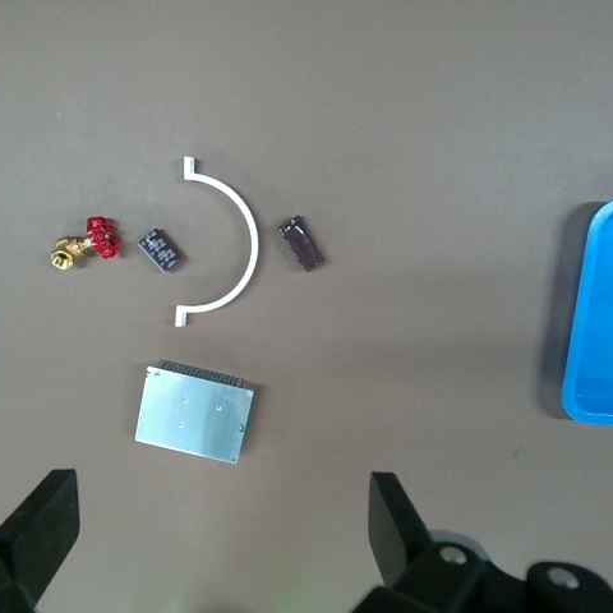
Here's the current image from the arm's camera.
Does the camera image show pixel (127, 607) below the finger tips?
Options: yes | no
yes
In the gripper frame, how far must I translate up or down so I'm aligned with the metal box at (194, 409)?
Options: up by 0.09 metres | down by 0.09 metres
down by 0.09 metres
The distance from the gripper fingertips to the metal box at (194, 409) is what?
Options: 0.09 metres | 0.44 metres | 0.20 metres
0.44 metres
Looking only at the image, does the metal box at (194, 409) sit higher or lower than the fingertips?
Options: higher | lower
higher
